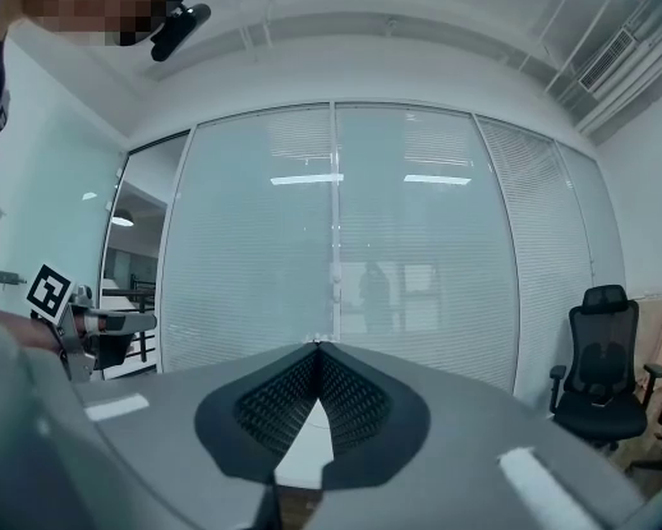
Find the distance between the spot at x=318, y=95 and the camera. Reply in plain English. Estimated at 1089 millimetres.
closer to camera: the spot at x=424, y=284 or the spot at x=225, y=147? Reply in plain English. Pretty sure it's the spot at x=424, y=284.
Report the point-to-point distance between the spot at x=225, y=147 and the spot at x=318, y=95. Reply in plain English. That's roughly 771 millimetres.
Depth of the spot at x=194, y=323 from the viewer? Reply in plain English. It's about 942 millimetres away.
Need depth of the spot at x=323, y=164 from the camera. Reply in plain English. Maybe 1029 millimetres.
How far does the camera sit from the spot at x=376, y=133? Reply in plain English. I'd say 1040 millimetres.
What's the depth of the spot at x=313, y=70 in this frame? Reply in plain English. The spot at x=313, y=70 sits about 1126 millimetres away.
The spot at x=323, y=164 is how far from the spot at x=376, y=133? Reply in plain English. 407 millimetres
